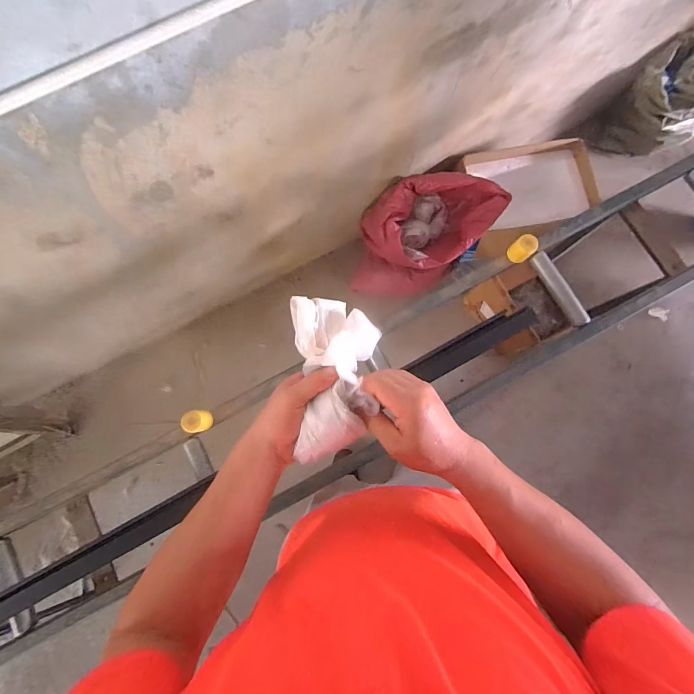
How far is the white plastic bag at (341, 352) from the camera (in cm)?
40.8
